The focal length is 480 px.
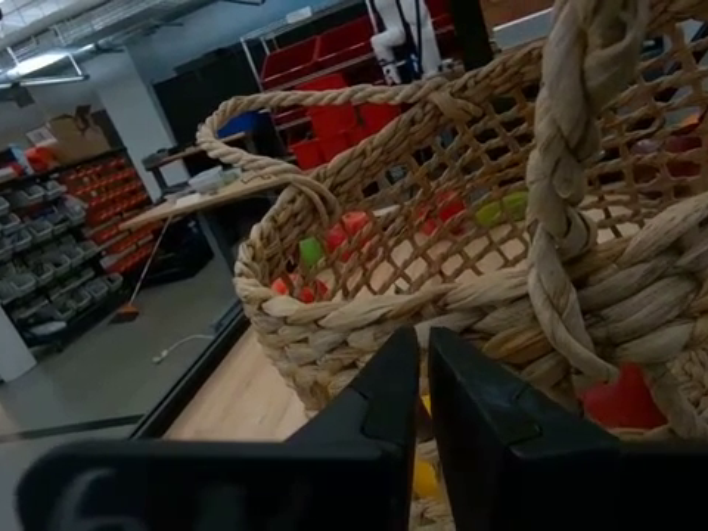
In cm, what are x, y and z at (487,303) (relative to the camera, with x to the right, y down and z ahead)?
(3.2, 0.9, 11.1)

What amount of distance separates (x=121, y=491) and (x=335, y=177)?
9.74 inches

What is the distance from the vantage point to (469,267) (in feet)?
0.94

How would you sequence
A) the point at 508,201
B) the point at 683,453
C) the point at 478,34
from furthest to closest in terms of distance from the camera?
1. the point at 478,34
2. the point at 508,201
3. the point at 683,453

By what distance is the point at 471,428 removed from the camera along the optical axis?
0.07 m

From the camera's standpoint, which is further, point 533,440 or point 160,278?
point 160,278

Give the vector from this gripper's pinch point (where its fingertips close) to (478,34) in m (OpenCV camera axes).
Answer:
(0.158, -0.345, 0.553)

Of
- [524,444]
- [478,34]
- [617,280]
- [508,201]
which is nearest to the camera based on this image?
[524,444]

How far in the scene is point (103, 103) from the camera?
4.89 meters

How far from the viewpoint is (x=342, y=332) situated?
5.01 inches

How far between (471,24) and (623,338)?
0.66 m

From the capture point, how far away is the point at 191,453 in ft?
0.11

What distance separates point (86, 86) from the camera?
4.85 m

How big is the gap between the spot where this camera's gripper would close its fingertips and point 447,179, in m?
0.20

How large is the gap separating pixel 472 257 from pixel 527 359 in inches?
7.26

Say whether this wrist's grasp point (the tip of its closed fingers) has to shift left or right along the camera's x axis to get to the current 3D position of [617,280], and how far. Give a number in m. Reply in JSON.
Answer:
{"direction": "right", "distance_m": 0.042}

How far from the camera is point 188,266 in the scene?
416.2 centimetres

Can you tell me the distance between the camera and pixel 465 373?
7.9 centimetres

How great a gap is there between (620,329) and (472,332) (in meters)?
0.03

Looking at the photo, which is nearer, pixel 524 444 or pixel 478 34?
pixel 524 444

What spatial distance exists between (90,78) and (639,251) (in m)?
5.72

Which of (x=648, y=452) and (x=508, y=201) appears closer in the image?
(x=648, y=452)

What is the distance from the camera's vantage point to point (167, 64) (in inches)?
188.32

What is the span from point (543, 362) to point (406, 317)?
0.113 ft

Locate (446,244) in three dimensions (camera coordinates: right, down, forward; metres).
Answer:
(0.058, -0.013, 0.296)

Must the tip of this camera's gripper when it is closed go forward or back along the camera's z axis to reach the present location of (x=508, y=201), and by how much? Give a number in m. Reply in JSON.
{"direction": "forward", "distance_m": 0.177}

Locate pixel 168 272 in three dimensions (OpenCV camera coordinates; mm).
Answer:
(-1566, 58, 4177)
